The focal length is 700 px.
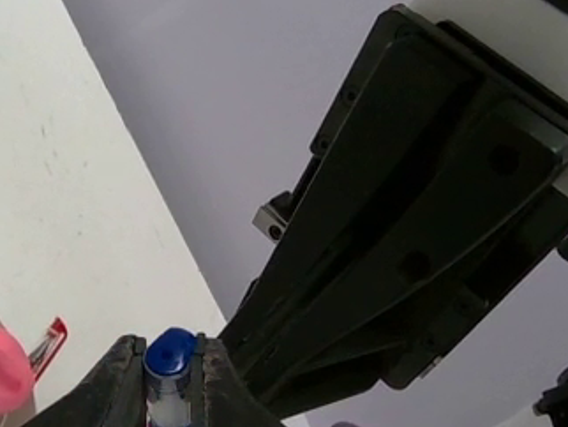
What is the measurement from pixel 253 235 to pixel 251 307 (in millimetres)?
705

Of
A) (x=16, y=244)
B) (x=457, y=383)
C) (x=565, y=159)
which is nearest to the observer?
(x=565, y=159)

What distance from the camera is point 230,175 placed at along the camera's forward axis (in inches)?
34.60

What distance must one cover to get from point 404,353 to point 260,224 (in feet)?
0.22

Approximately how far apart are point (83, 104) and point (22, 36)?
97 millimetres

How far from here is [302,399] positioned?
0.682 ft

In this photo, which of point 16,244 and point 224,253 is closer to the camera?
point 16,244

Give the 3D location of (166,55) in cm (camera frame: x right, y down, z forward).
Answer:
(-14.6, -19.4, 86.4)

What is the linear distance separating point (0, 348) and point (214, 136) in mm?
595

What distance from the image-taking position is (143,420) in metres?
0.13

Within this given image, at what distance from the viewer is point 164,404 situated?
0.13 m

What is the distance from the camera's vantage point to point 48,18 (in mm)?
771

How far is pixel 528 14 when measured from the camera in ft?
0.59

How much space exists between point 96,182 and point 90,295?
0.463 feet

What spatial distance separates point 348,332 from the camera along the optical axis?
182mm

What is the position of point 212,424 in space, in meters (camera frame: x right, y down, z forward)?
(-0.010, 0.029, 0.092)

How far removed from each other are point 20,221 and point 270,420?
1.773ft

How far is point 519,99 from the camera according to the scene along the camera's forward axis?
0.582 feet

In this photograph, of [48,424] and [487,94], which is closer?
[48,424]

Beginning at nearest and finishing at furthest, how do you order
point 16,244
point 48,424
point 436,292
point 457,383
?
1. point 48,424
2. point 436,292
3. point 16,244
4. point 457,383

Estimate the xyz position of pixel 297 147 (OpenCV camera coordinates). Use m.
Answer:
(0.014, -0.078, 0.852)

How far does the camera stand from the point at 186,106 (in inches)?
34.34
